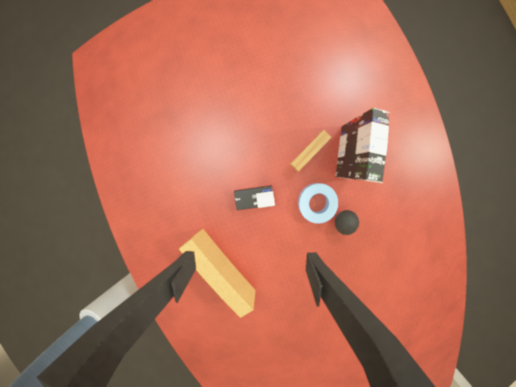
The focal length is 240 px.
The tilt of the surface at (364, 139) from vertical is 0 degrees.
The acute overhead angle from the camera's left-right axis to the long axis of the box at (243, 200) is 8 degrees.
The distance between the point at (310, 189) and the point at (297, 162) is 0.044 metres.
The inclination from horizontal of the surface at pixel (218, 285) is 0 degrees.
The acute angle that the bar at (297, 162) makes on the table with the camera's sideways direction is 46 degrees.
